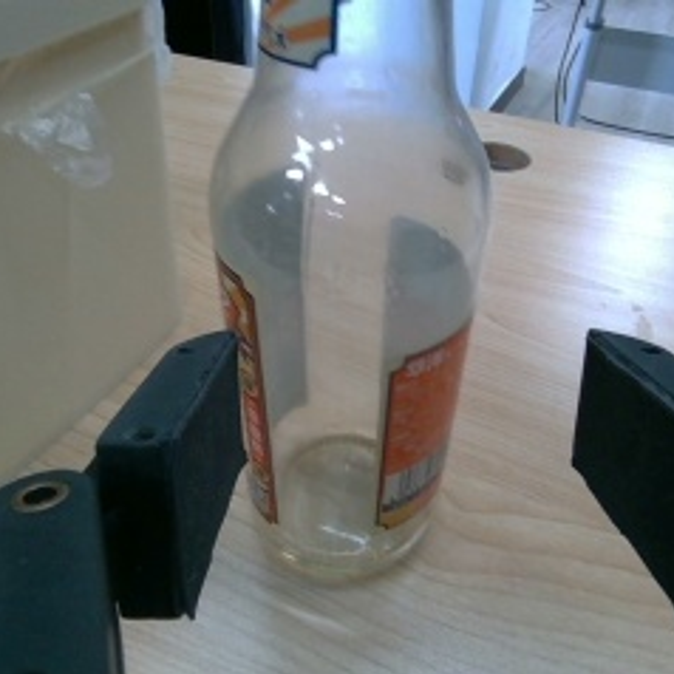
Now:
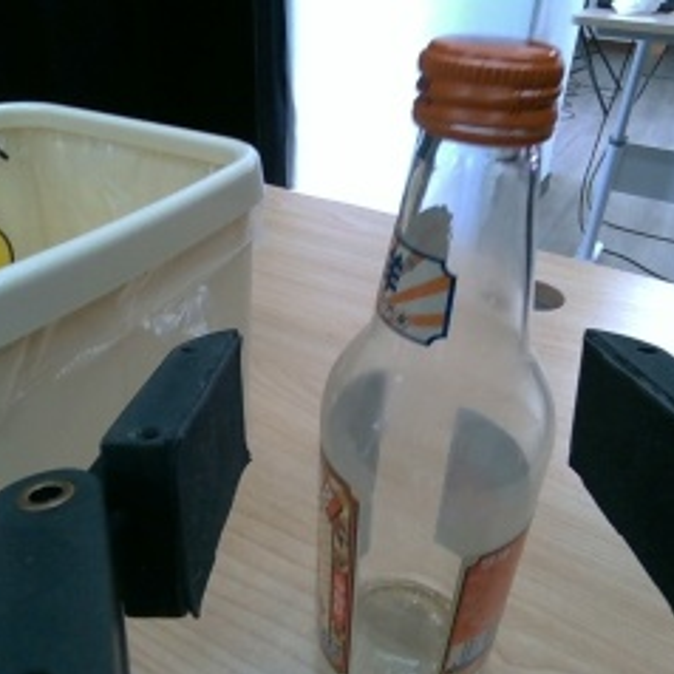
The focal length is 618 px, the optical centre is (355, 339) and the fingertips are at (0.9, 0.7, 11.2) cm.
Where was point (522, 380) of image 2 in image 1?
[441, 129]
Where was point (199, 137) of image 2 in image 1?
out of view
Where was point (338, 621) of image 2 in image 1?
[259, 460]
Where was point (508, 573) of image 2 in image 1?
[447, 388]
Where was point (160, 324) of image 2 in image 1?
[29, 131]
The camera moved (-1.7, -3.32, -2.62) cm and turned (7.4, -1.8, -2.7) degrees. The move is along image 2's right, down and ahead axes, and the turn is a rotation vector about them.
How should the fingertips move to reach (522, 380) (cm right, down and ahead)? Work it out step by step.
In image 1: (441, 129)
Lens distortion: small
Without the rotation = (441, 129) rotated by (-7.4, 1.8, 2.7) degrees = (465, 218)
Disparity in y = 218 - 380 = -162 px
Pixels from centre = 218 - 339 = -121 px
Depth = (focal length · move down - pixels from centre · move ahead) / disparity = (618 · (-3.32) - (-121) · (-2.62)) / (-162) = (-2051.76 - 317.02) / (-162) = -2368.78 / (-162) = 14.6 cm
Right of the camera = (x - centre x) · depth / focal length = (522 - 355) · 14.6 / 618 = 3.9 cm
Down from the camera = (y - centre y) · depth / focal length = (380 - 339) · 14.6 / 618 = 1.0 cm
Offset = (right, down, depth) - fingertips = (3.9, 1.0, 14.6) - (0.9, 0.7, 11.2) = (3.0, 0.3, 3.4) cm
Between the fingers? no
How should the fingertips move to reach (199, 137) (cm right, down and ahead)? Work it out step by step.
In image 1: out of view, so can't triangulate
Depth ≈ 25.8 cm
Right of the camera = (x - centre x) · depth / focal length = (199 - 355) · 25.8 / 618 = -6.5 cm
Down from the camera = (y - centre y) · depth / focal length = (137 - 339) · 25.8 / 618 = -8.4 cm
Offset = (right, down, depth) - fingertips = (-6.5, -8.4, 25.8) - (0.9, 0.7, 11.2) = (-7.4, -9.1, 14.6) cm
Between the fingers? no
